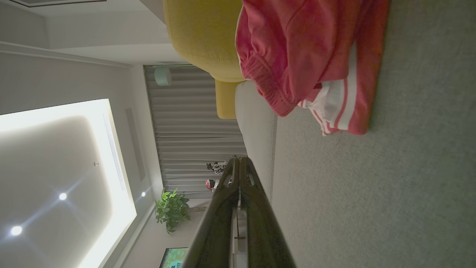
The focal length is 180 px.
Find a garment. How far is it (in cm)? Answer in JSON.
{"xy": [298, 34], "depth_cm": 13.3}
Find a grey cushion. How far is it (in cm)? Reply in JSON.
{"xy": [374, 191], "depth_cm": 14.7}
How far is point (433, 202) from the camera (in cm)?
10.6
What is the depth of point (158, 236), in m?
3.355
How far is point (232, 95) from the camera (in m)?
2.884
